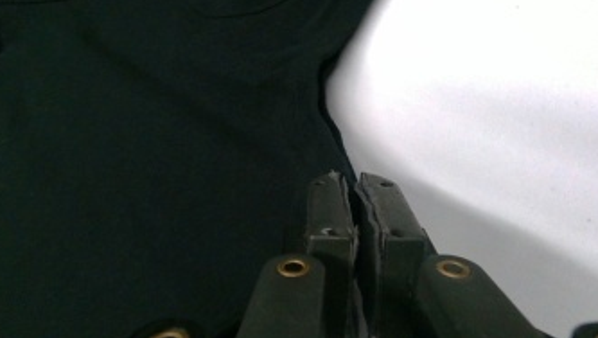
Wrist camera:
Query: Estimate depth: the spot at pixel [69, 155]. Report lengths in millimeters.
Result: ~227 mm
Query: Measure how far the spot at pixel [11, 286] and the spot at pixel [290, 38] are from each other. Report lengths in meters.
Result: ~0.185 m
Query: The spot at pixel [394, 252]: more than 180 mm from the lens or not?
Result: no
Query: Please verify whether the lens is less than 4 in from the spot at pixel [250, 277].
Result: no
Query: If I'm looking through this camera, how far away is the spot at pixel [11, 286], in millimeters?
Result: ~191 mm
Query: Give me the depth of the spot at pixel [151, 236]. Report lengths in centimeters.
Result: ~17.5 cm
